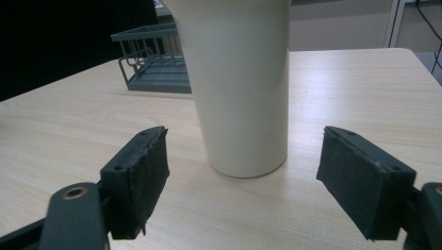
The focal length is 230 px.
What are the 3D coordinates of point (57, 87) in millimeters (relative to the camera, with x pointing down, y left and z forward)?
(-89, 389, 548)

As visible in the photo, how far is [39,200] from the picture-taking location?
216 mm

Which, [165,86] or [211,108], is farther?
[165,86]

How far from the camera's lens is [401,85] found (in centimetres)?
31.0

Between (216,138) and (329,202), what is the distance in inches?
3.83

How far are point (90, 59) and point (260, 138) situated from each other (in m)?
1.061

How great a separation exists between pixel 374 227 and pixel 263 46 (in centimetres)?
11.3

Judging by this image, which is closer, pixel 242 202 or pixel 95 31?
pixel 242 202

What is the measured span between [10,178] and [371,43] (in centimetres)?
173.4

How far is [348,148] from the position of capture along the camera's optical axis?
8.0 centimetres

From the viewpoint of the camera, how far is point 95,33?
1.003m

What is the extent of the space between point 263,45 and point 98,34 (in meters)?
1.097

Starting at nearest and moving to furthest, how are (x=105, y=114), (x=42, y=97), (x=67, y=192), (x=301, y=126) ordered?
1. (x=67, y=192)
2. (x=301, y=126)
3. (x=105, y=114)
4. (x=42, y=97)

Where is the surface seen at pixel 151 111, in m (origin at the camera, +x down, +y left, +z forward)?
(-0.021, 0.106, 0.354)

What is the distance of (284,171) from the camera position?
0.203 m

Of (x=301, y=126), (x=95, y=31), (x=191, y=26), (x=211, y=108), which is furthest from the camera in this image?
(x=95, y=31)

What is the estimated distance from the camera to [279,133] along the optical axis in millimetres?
189

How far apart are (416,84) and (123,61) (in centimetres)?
69.9

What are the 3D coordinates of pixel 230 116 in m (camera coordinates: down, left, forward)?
(-0.006, -0.007, 0.169)

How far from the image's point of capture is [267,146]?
186mm

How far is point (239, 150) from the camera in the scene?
0.185m

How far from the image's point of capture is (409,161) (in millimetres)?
193

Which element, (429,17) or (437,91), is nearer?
(437,91)
